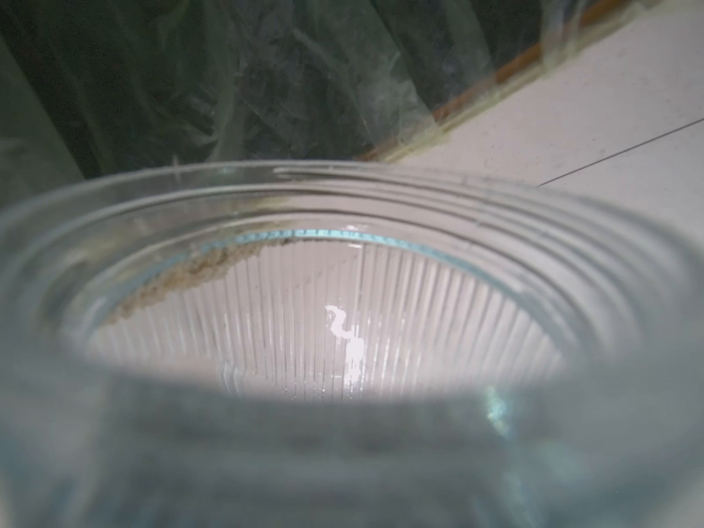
What's the distance from my viewpoint to point (572,193) (cm)?
Answer: around 27.0 cm
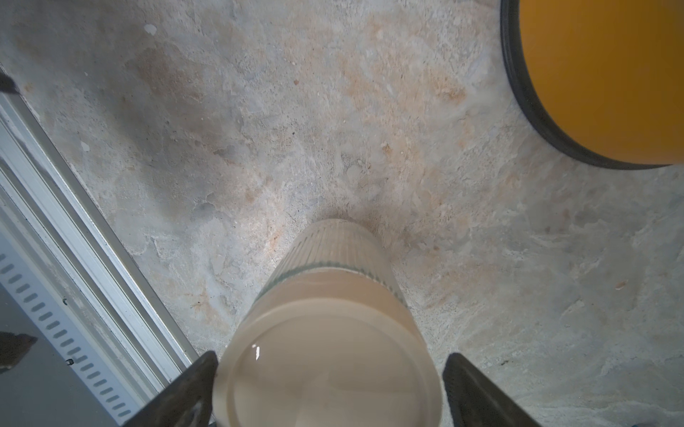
What's the distance from my viewpoint to point (330,406) (cm)?
Answer: around 8.4 cm
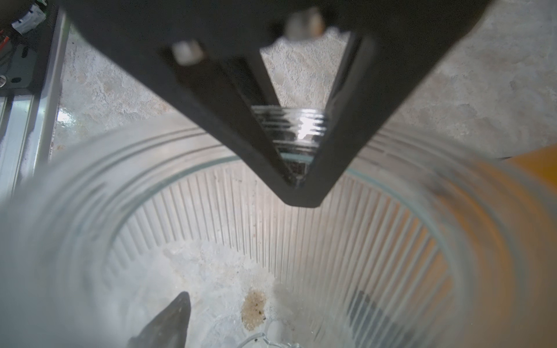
What's the distance from my viewpoint to point (117,34) (cm)?
Answer: around 4.9 cm
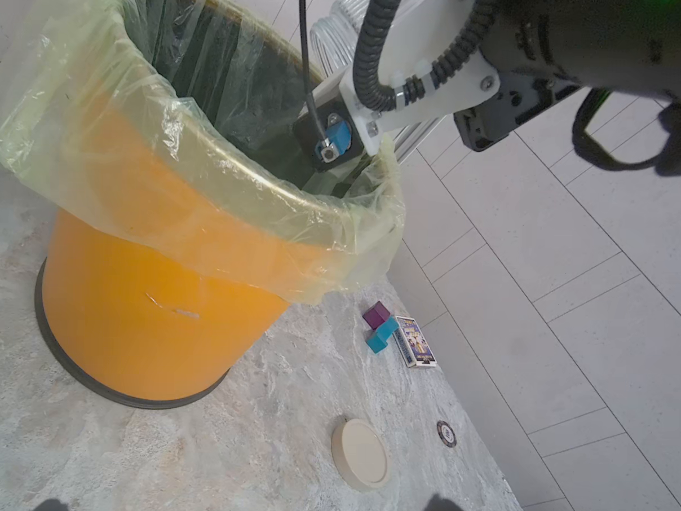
What's the distance from my viewpoint to point (430,309) (cm)?
Answer: around 82.5 cm
